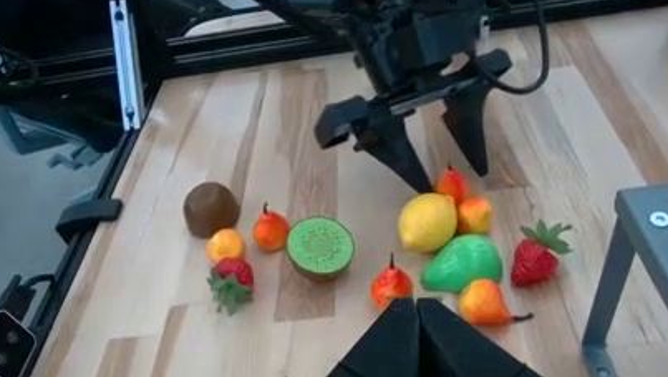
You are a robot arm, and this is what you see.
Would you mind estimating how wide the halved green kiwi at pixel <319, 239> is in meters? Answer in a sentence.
It's about 0.050 meters across.
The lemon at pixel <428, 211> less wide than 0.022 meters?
no
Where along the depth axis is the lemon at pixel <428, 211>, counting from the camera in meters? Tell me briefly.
Approximately 0.410 meters.
